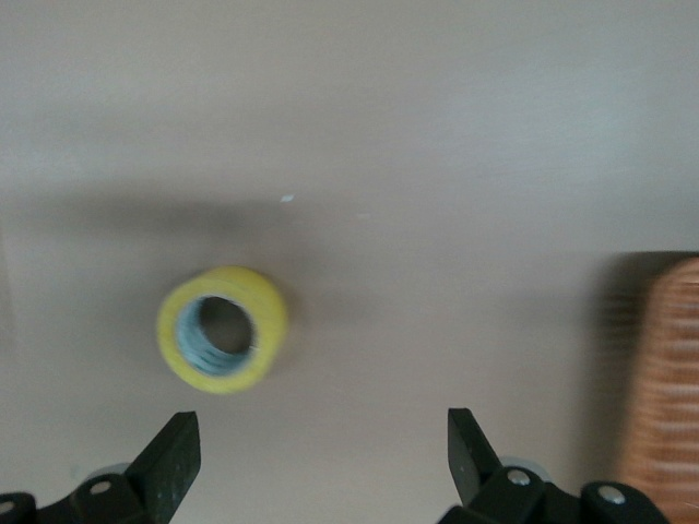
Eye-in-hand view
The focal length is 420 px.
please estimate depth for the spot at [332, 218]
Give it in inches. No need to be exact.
About 15 in.
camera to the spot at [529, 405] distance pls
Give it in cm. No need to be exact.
About 41 cm.
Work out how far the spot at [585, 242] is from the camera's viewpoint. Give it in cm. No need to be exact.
About 37 cm.
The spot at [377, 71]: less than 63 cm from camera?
Yes.
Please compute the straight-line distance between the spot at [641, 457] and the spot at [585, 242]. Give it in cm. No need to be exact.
About 19 cm.
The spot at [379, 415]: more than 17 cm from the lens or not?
Yes.
